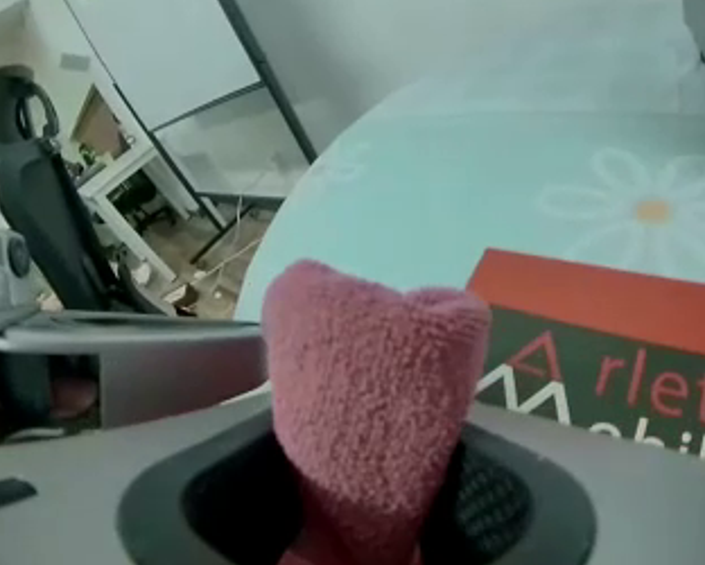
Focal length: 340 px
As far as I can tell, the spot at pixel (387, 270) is 25.1 centimeters from the camera.
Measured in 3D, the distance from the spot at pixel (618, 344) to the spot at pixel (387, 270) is 16.2 centimeters.
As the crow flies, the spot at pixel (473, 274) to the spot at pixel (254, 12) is 127.8 centimeters.
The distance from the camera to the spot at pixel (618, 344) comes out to 11.2 centimeters.
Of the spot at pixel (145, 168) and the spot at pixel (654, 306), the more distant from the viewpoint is the spot at pixel (145, 168).
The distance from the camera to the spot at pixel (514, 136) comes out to 29.2 centimeters.
